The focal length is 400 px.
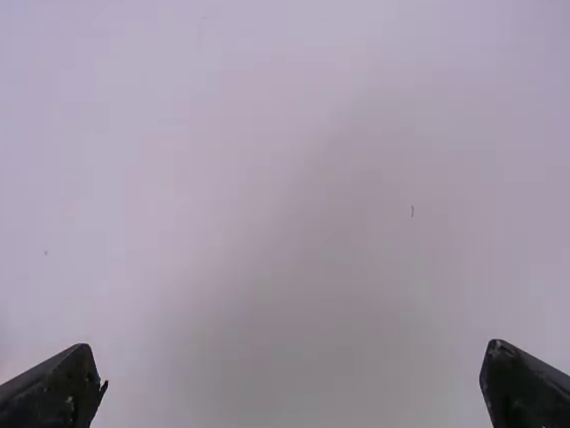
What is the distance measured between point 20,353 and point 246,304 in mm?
96

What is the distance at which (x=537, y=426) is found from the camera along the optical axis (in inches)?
3.11

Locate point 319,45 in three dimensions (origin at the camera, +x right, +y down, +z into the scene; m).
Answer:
(0.016, -0.078, 0.184)

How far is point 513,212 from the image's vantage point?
180 millimetres

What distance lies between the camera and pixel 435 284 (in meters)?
0.175

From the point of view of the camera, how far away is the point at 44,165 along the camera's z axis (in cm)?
17.2

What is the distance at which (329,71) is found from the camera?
0.183 m

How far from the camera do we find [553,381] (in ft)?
0.230

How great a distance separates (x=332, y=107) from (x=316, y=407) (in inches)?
5.19

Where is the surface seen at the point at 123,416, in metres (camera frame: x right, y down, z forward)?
(-0.067, 0.084, 0.162)

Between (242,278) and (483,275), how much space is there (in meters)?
0.108

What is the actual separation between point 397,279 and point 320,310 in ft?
0.122

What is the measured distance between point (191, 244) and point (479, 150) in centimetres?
13.8

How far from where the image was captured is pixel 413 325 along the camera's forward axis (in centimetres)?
17.2

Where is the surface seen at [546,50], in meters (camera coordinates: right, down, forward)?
(0.127, -0.079, 0.190)

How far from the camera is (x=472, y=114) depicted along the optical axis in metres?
0.184

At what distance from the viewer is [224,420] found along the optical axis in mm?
164

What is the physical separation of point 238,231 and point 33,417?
0.108 meters

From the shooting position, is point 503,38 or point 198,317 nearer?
point 198,317
